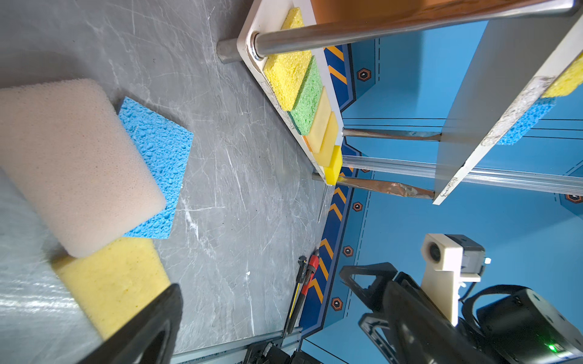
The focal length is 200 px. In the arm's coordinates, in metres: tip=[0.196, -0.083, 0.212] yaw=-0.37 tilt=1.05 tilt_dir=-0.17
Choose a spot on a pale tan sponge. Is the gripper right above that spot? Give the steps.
Pale tan sponge: at (71, 161)
Spot straight below the gripper: (121, 217)
Gap right in the image: about -0.015 m
Gap up in the image: about 0.045 m
Image right, in the arm's axes = (cos(yaw), sin(yaw)) = (cos(-0.37), sin(-0.37)) = (0.932, -0.362)
Image up, in the arm's axes = (-sin(yaw), cos(yaw)) = (0.362, 0.932)
Move = gap right * image right + gap up * image up = -0.015 * (0.932, -0.362) + 0.045 * (0.362, 0.932) = (0.002, 0.047) m
Goal = tip + move = (0.196, -0.083) + (0.002, 0.047) = (0.198, -0.036) m
Length of the move = sqrt(0.002^2 + 0.047^2) = 0.047 m
Lined up (within 0.02 m)? 0.047 >= 0.02, so no
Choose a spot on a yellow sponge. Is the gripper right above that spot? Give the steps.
Yellow sponge: at (114, 281)
Spot straight below the gripper: (121, 217)
Gap right in the image: about -0.005 m
Gap up in the image: about -0.071 m
Image right, in the arm's axes = (cos(yaw), sin(yaw)) = (cos(-0.37), sin(-0.37)) = (0.932, -0.362)
Image up, in the arm's axes = (-sin(yaw), cos(yaw)) = (0.362, 0.932)
Move = gap right * image right + gap up * image up = -0.005 * (0.932, -0.362) + (-0.071) * (0.362, 0.932) = (-0.030, -0.064) m
Goal = tip + move = (0.196, -0.083) + (-0.030, -0.064) = (0.166, -0.147) m
Length of the move = sqrt((-0.030)^2 + (-0.064)^2) = 0.071 m
Lined up (within 0.02 m)? 0.071 >= 0.02, so no
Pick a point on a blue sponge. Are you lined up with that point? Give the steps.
Blue sponge: at (162, 140)
Spot straight below the gripper: (121, 217)
Gap right in the image: about 0.064 m
Gap up in the image: about 0.048 m
Image right, in the arm's axes = (cos(yaw), sin(yaw)) = (cos(-0.37), sin(-0.37)) = (0.932, -0.362)
Image up, in the arm's axes = (-sin(yaw), cos(yaw)) = (0.362, 0.932)
Move = gap right * image right + gap up * image up = 0.064 * (0.932, -0.362) + 0.048 * (0.362, 0.932) = (0.077, 0.022) m
Goal = tip + move = (0.196, -0.083) + (0.077, 0.022) = (0.273, -0.061) m
Length of the move = sqrt(0.077^2 + 0.022^2) = 0.080 m
Lined up (within 0.02 m)? 0.080 >= 0.02, so no
